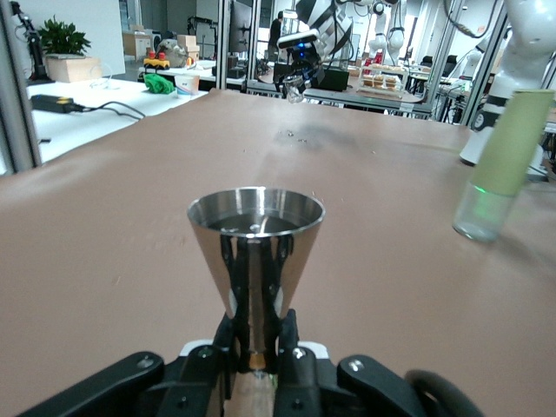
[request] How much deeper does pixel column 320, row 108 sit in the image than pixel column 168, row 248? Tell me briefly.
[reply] Around 43.5 in deeper.
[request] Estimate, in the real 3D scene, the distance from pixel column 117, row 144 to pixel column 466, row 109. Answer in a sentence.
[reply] I'd say 57.8 in.
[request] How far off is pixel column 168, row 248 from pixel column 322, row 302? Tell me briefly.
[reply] Roughly 8.1 in in a straight line.
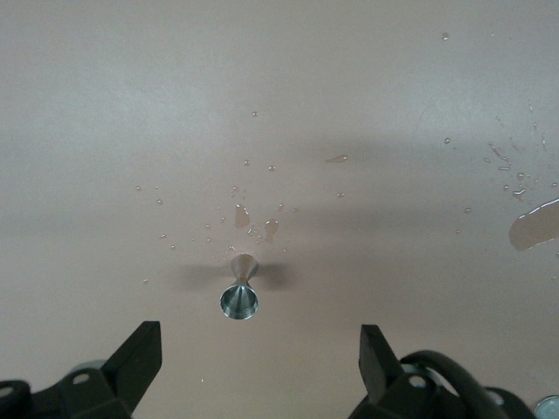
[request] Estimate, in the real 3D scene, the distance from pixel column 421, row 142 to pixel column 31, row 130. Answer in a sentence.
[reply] I'd say 21.9 in.
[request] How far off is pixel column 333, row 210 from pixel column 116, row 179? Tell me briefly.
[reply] Roughly 12.7 in in a straight line.
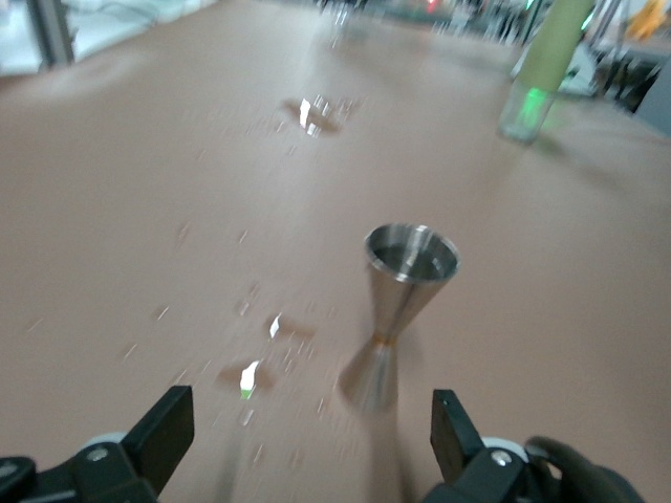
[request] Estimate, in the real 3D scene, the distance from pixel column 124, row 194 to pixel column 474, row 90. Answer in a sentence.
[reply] I'd say 32.3 in.
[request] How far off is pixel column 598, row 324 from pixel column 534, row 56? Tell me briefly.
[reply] Roughly 19.0 in in a straight line.
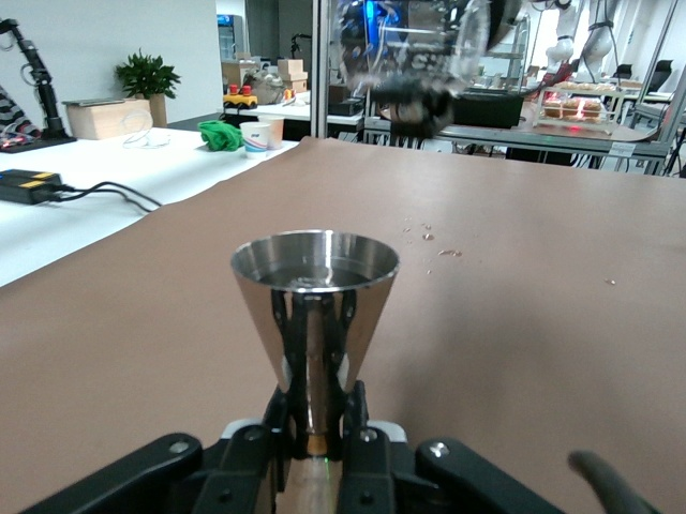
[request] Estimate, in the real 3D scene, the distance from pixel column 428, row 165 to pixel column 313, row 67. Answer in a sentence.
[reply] I'd say 18.0 in.
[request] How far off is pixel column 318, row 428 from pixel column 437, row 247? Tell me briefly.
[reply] Roughly 19.8 in in a straight line.
